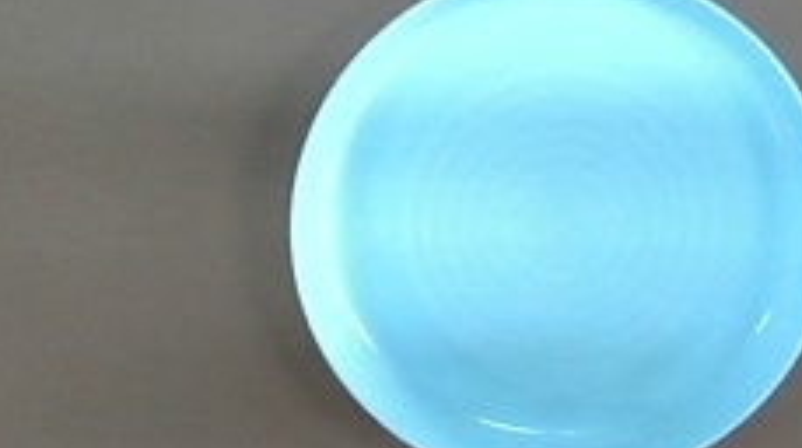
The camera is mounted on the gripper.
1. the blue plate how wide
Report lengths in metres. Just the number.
0.184
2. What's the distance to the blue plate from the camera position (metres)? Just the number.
0.473
